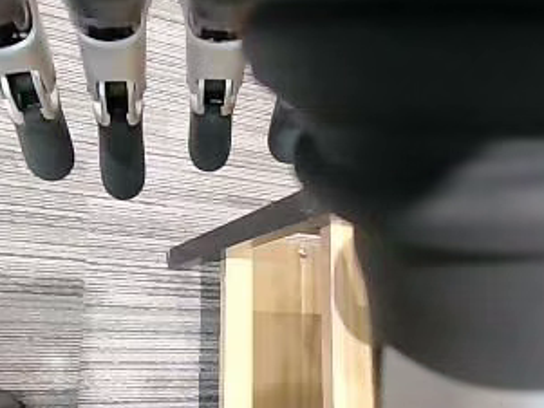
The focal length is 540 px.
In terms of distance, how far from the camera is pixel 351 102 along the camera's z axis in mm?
54

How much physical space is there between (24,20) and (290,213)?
287 millimetres

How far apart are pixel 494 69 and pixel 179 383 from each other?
0.565 metres

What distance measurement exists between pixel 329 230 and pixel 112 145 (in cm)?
24.5

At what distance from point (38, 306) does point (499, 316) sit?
519 millimetres

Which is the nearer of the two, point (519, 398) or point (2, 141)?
point (519, 398)

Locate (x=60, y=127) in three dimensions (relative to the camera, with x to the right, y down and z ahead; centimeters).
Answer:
(-6.2, -2.3, 15.3)

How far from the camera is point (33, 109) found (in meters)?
0.142

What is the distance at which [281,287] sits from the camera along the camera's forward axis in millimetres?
546

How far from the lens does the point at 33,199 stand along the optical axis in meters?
0.522

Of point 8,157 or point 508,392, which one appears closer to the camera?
point 508,392

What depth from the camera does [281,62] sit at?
0.186ft

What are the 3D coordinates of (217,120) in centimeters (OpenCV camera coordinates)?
(-1.8, -2.7, 17.5)

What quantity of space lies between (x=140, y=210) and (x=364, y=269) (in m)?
0.536

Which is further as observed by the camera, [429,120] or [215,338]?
[215,338]

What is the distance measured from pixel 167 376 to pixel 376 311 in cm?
53.4

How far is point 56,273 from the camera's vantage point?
1.701 feet

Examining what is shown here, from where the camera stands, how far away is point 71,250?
53.1 cm

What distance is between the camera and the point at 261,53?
0.058 meters

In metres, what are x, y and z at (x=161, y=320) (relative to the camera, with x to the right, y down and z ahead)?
(-0.119, 0.125, 0.567)

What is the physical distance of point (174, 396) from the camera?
1.826 ft
